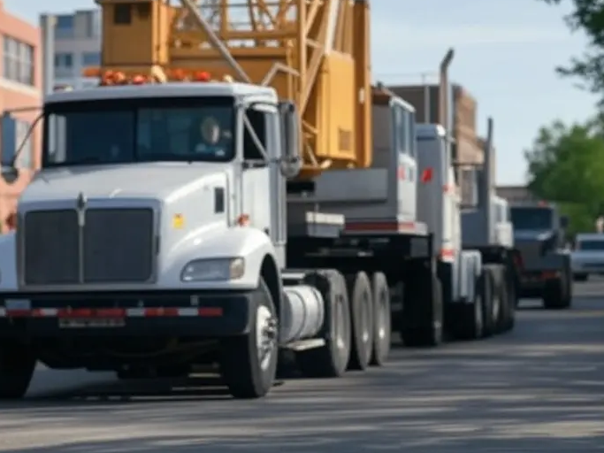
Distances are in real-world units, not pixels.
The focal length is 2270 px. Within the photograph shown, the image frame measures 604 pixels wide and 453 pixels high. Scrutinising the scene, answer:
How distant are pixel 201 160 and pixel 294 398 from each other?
7.88 feet

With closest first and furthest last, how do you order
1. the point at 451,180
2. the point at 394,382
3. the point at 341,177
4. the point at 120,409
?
the point at 120,409, the point at 394,382, the point at 341,177, the point at 451,180

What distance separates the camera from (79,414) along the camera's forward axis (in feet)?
63.1

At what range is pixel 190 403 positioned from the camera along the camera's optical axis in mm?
20698

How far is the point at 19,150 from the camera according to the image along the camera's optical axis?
21.9 meters

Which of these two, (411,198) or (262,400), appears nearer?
(262,400)

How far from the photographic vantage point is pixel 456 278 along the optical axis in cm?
3361

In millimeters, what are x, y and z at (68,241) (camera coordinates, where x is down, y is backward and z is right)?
(138, -20321, -2087)

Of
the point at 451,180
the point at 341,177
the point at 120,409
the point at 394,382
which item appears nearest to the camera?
the point at 120,409

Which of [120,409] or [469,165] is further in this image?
[469,165]

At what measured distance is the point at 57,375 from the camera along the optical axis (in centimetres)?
2623

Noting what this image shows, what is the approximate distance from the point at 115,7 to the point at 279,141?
331 cm

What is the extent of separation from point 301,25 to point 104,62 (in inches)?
87.0

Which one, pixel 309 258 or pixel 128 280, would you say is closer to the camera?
pixel 128 280

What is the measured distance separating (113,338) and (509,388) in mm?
4285

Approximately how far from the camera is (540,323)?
44.2 meters

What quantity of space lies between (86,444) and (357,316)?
9912mm

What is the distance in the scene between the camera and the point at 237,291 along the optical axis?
66.4 ft

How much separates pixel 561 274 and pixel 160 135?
32461 mm

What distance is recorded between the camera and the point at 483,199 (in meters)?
39.0

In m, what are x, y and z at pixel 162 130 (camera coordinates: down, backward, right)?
(-0.91, -21.60, -1.33)

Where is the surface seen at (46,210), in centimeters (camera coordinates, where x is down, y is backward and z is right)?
(-15, -2037, -229)

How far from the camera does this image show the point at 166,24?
24.8 metres
